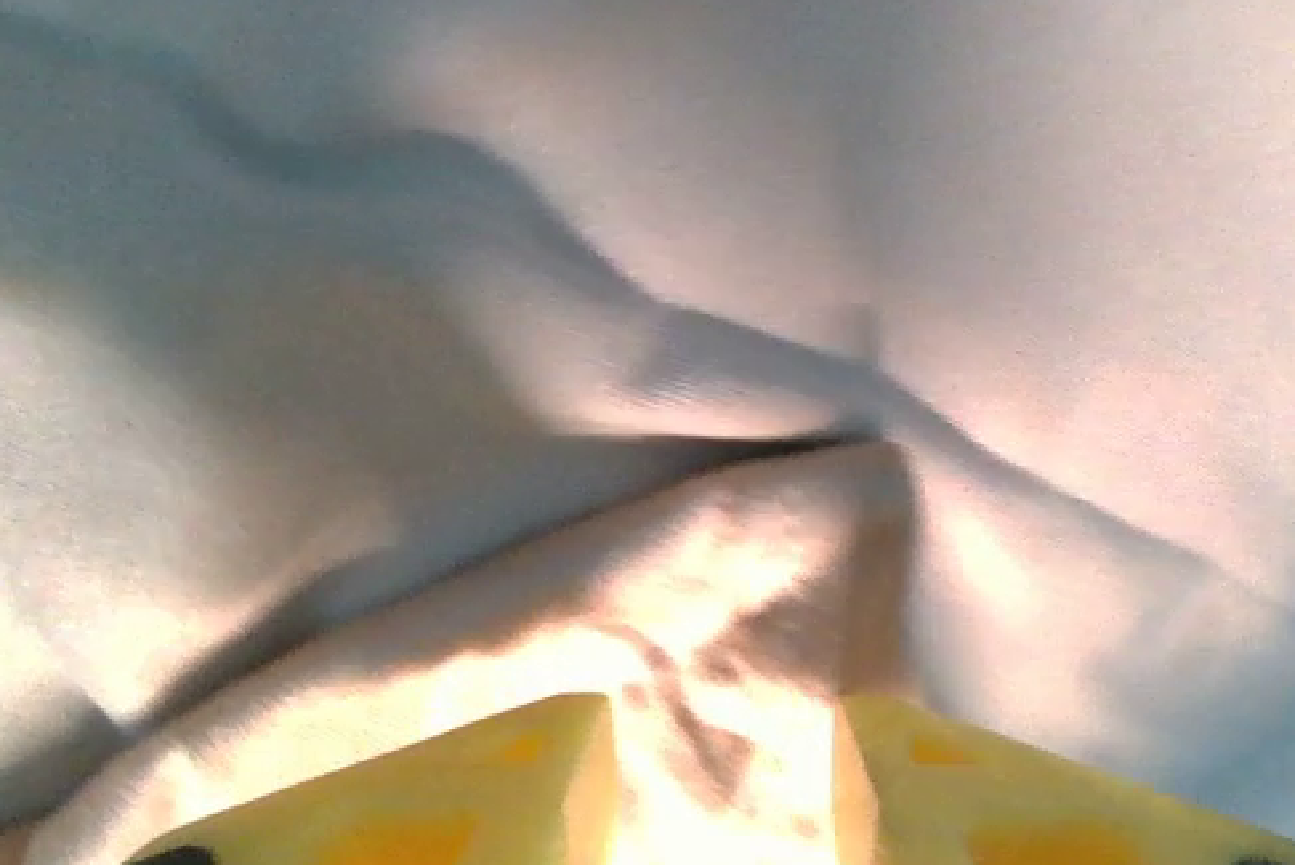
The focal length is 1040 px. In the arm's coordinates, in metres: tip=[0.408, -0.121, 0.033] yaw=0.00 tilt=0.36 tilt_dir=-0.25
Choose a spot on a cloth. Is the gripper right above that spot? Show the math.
Cloth: at (1041, 113)
Going straight down, the gripper lands at: (670, 628)
Gap right in the picture ≈ 0.040 m
Gap up in the picture ≈ 0.047 m
Picture right, in the arm's axes = (cos(yaw), sin(yaw)) = (cos(0.00), sin(0.00)) = (1.000, 0.000)
Picture up, in the arm's axes = (-sin(yaw), cos(yaw)) = (0.000, 1.000)
Move = gap right × picture right + gap up × picture up = 0.040 × (1.000, 0.000) + 0.047 × (0.000, 1.000) = (0.040, 0.047) m
New position = tip + move = (0.408, -0.121) + (0.040, 0.047) = (0.448, -0.074) m
Distance to move = √(0.040² + 0.047²) = 0.062 m
Lined up (within 0.02 m)? 0.062 ≥ 0.02, so no
